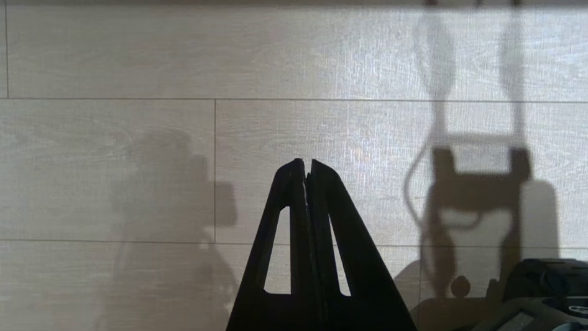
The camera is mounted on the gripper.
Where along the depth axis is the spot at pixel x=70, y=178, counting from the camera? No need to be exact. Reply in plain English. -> The spot at pixel x=70, y=178 appears at a camera distance of 54 centimetres.
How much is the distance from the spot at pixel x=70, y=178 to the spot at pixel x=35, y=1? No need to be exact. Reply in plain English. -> The distance separating the spot at pixel x=70, y=178 and the spot at pixel x=35, y=1 is roughly 24 centimetres.
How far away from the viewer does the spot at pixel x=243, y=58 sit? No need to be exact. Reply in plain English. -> The spot at pixel x=243, y=58 is at a depth of 55 centimetres.
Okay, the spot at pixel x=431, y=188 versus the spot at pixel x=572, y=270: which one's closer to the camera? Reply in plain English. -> Comparing how far the spot at pixel x=431, y=188 and the spot at pixel x=572, y=270 are from the camera, the nearer is the spot at pixel x=572, y=270.
